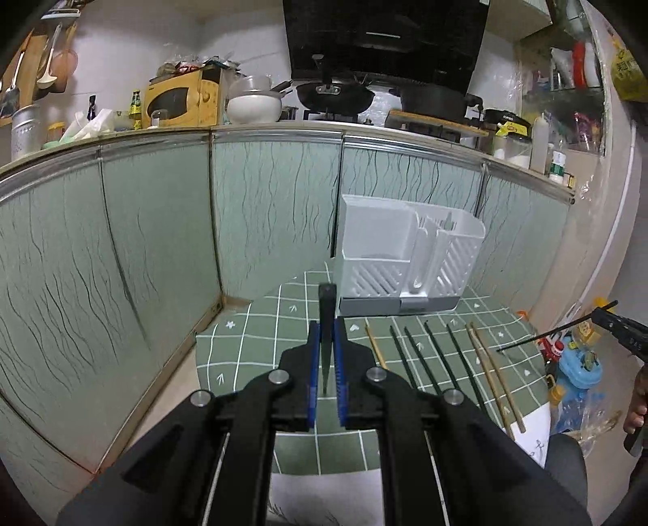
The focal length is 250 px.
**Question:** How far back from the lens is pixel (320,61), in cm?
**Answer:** Roughly 54.6cm

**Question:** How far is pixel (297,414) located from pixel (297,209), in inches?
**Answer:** Roughly 30.0in

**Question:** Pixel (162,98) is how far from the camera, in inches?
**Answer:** Roughly 30.2in

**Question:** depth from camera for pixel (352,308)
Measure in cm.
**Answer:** Roughly 39.8cm

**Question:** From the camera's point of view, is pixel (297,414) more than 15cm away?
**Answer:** No

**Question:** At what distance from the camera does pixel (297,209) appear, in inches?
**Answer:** Roughly 30.9in

